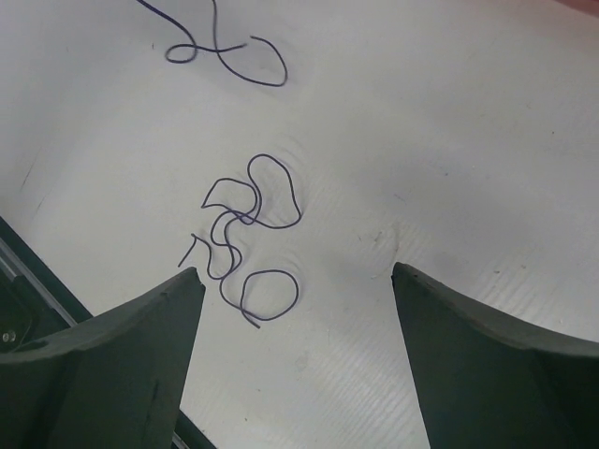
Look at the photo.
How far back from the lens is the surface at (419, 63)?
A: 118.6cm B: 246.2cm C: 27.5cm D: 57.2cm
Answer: C: 27.5cm
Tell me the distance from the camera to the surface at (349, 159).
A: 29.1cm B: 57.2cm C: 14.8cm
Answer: A: 29.1cm
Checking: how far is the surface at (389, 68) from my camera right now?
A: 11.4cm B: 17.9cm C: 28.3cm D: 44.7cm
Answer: C: 28.3cm
